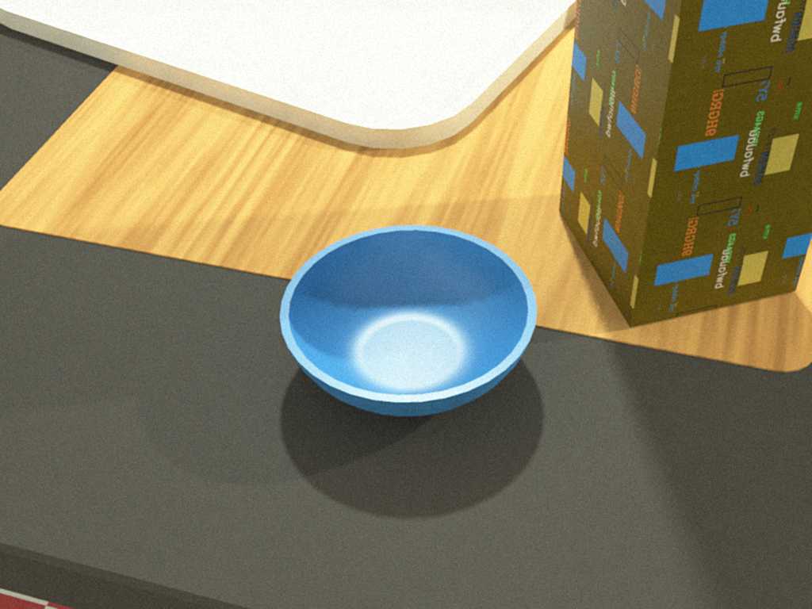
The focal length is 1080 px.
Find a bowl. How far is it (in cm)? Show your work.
Pixel: (408, 319)
Edge pixels: (281, 320), (535, 320)
Apparent size = 535 - 281 = 254 px
Actual size ≈ 8.8 cm
Distance from the camera = focal length × actual size / apparent size = 1080 × 8.8 / 254 = 37.4 cm
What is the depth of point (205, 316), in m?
0.419
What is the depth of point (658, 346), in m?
0.399
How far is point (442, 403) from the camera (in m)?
0.350
